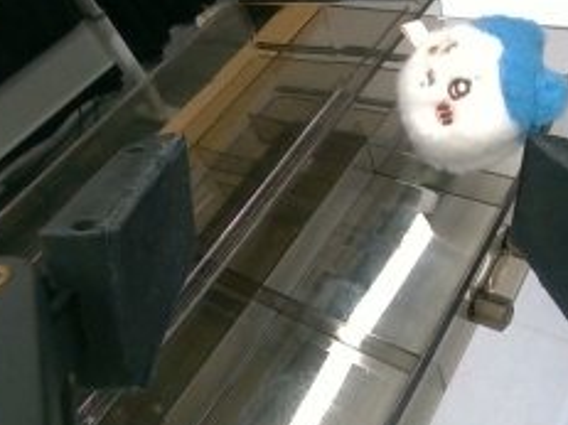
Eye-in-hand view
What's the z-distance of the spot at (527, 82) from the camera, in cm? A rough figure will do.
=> 17 cm
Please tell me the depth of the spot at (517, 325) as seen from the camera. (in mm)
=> 230 mm
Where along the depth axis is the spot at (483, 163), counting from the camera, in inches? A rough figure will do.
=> 7 in
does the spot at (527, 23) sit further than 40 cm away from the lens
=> no
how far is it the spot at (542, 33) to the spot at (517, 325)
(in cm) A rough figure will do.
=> 12 cm
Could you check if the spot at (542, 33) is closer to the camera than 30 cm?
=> yes
